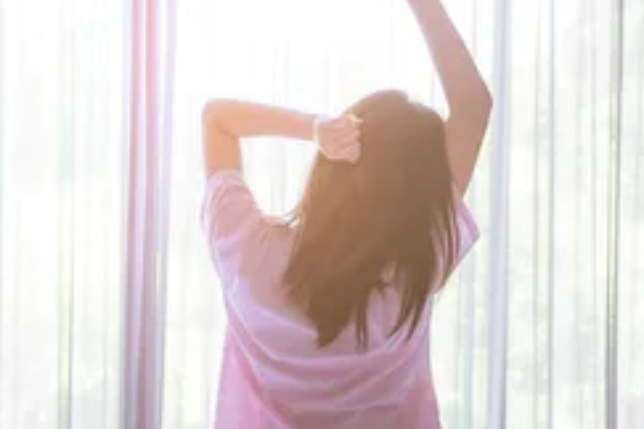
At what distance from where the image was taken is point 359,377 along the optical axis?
56.0 inches

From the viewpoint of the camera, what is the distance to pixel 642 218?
9.85 feet

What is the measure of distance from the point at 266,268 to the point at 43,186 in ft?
4.68

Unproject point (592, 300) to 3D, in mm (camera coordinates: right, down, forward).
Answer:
(717, 230, 2972)

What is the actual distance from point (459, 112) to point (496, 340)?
1.39 metres

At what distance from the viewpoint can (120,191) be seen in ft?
9.02

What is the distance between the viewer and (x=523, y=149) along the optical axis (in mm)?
2928

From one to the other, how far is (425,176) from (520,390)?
1635mm

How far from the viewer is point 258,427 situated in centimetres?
149

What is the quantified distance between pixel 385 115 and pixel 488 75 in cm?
154

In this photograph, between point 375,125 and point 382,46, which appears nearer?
point 375,125

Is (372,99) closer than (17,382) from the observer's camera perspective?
Yes

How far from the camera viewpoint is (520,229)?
9.64ft

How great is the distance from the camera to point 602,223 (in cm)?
296

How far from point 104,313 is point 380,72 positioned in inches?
38.2

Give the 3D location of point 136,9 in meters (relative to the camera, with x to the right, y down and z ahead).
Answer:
(-0.48, -0.54, 2.72)

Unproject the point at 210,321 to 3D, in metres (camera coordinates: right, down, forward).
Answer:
(-0.30, 0.28, 2.79)

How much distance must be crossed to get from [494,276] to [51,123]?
1247mm

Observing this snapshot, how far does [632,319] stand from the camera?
3.00m

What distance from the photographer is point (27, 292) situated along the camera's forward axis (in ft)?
8.95

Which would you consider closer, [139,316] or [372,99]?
[372,99]
